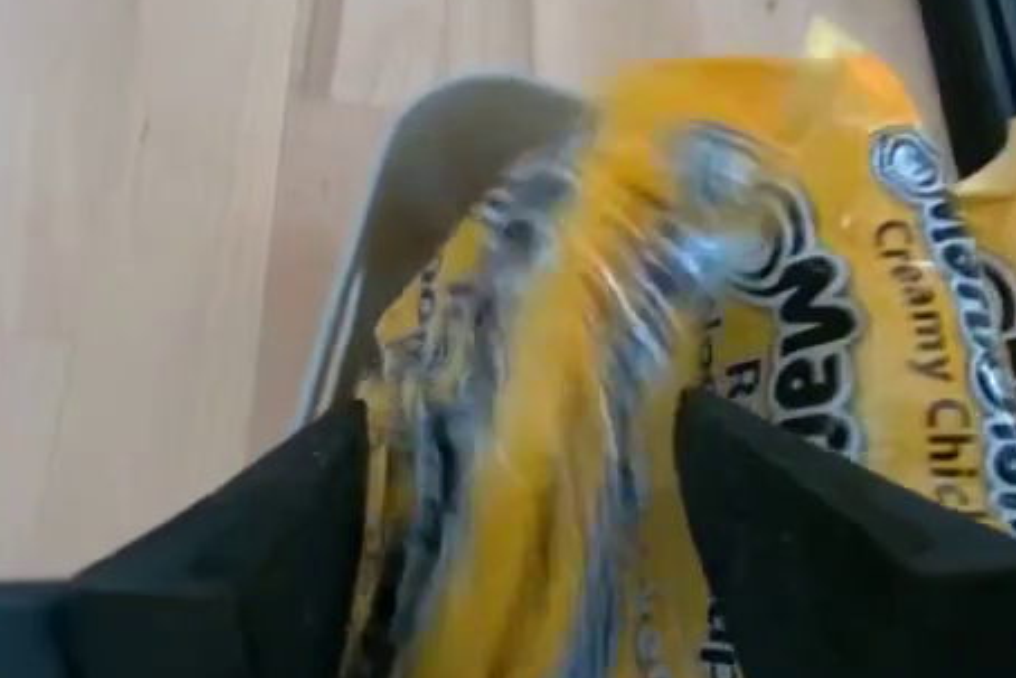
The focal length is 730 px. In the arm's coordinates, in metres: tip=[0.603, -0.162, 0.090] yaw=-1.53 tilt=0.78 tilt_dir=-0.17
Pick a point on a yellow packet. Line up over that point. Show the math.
Yellow packet: at (551, 430)
Going straight down, the gripper lands at: (510, 440)
Offset right in the image: about 0.002 m
Offset up in the image: about -0.001 m
Image right, in the arm's axes = (cos(yaw), sin(yaw)) = (cos(-1.53), sin(-1.53)) = (0.041, -0.999)
Image up, in the arm's axes = (-sin(yaw), cos(yaw)) = (0.999, 0.041)
Move = offset right * image right + offset up * image up = 0.002 * (0.041, -0.999) + (-0.001) * (0.999, 0.041) = (-0.001, -0.002) m
New position = tip + move = (0.603, -0.162) + (-0.001, -0.002) = (0.602, -0.164) m
Distance to move = sqrt((-0.001)^2 + (-0.002)^2) = 0.002 m
Lined up already (within 0.02 m)? 0.002 < 0.02, so yes
